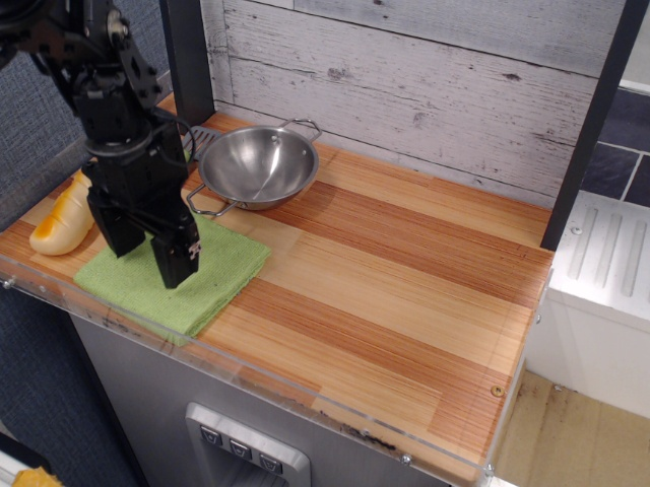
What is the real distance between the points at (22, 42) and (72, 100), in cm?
6.5
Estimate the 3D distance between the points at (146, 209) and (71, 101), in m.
0.08
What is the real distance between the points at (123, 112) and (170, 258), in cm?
9.8
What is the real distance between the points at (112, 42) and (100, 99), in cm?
3.8
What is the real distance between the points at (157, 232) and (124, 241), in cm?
5.8
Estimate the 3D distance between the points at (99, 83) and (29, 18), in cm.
9.3
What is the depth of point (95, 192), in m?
0.42
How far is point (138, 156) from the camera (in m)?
0.37
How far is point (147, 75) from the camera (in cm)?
36.0
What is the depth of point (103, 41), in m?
0.31
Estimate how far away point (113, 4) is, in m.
0.32
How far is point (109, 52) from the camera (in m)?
0.32
